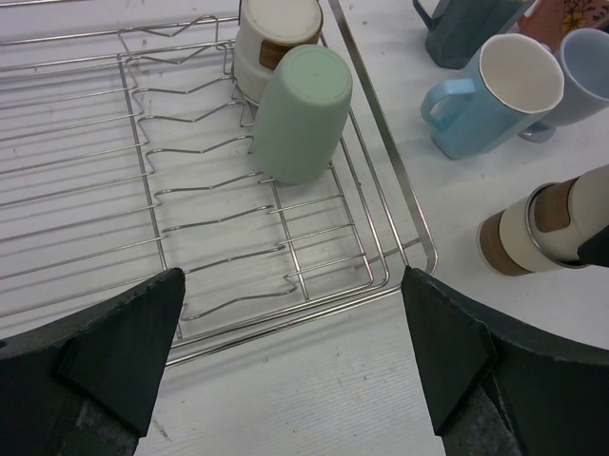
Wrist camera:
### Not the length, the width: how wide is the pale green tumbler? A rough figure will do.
67 mm

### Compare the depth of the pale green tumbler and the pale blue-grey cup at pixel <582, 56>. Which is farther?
the pale blue-grey cup

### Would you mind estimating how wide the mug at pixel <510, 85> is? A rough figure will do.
75 mm

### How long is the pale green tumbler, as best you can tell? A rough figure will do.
118 mm

